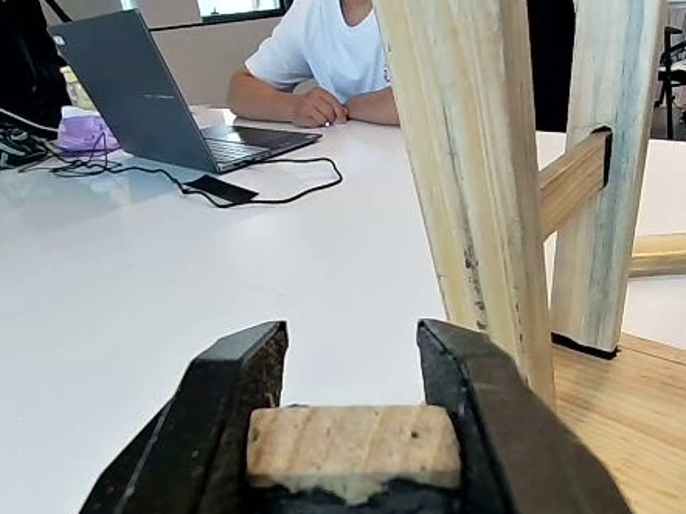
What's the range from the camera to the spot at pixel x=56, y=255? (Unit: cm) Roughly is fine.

54

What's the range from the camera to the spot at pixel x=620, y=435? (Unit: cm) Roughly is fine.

21

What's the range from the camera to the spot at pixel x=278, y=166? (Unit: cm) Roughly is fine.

77

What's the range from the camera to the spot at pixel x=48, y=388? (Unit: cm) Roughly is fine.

32

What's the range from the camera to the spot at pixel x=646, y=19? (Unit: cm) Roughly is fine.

22

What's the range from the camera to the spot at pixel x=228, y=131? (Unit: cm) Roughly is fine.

105

